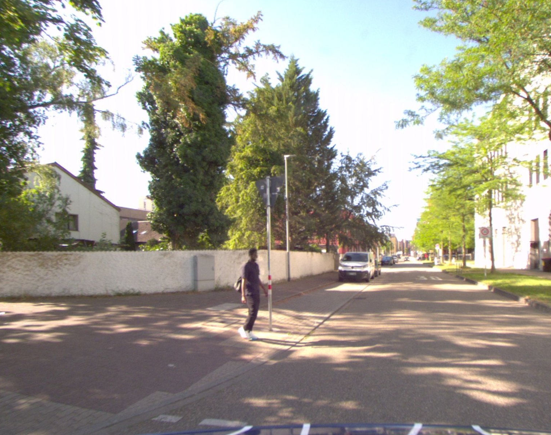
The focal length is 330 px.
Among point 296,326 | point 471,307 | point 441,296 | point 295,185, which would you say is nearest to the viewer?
point 296,326

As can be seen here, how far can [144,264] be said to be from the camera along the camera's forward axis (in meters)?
12.4

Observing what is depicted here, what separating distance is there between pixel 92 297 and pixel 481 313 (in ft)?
41.1

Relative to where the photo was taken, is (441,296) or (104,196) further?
(104,196)

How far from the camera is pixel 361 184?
28.8m

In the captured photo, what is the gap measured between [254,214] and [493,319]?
1569cm

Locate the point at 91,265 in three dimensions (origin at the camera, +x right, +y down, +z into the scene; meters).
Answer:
(-6.17, 1.68, 11.84)

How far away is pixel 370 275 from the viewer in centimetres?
1941

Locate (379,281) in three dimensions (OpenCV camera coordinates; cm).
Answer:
(722, 436, 2154)

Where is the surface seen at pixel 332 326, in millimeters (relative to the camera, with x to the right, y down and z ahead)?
(1484, 2754, 7934)

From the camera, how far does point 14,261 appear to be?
11.5m

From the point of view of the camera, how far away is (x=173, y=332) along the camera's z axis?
702cm

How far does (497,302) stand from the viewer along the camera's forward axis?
35.3ft

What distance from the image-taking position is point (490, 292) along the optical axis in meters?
13.6

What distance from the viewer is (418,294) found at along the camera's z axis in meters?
13.5

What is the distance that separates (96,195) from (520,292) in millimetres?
29771

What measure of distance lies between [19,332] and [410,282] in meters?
18.7

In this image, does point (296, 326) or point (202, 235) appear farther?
point (202, 235)

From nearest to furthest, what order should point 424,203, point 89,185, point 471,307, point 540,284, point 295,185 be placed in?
point 471,307 < point 540,284 < point 295,185 < point 89,185 < point 424,203

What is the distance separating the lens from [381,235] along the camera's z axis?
94.2 feet

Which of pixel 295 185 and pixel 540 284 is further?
pixel 295 185

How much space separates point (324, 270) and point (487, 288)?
11.2 meters

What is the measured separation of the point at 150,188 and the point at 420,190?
46.4 meters
